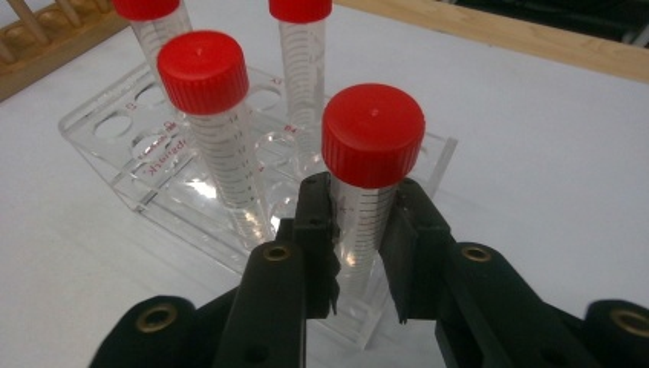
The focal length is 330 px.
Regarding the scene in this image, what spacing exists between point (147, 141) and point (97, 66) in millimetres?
204

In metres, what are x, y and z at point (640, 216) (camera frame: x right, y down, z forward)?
(0.189, 0.019, 0.197)

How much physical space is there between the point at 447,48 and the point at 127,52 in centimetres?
28.7

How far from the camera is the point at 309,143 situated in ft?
0.456

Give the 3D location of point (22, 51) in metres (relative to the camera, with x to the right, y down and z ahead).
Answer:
(-0.246, -0.109, 0.270)

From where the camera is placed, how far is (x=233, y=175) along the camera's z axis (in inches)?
4.01

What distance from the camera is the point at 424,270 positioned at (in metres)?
0.076

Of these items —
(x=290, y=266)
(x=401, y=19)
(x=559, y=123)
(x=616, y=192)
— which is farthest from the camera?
(x=401, y=19)

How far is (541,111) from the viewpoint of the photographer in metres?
0.249

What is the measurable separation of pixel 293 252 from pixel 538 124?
24.2 centimetres

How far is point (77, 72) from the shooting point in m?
0.279

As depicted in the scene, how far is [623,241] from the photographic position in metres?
0.188

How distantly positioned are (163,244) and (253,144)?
13.2cm

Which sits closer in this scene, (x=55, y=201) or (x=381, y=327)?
(x=381, y=327)

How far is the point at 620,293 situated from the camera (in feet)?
0.564

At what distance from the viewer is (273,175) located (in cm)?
11.9

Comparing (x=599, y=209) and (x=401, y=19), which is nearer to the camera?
(x=599, y=209)

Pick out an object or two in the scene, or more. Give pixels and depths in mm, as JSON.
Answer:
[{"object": "rack", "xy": [115, 131], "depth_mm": 146}]
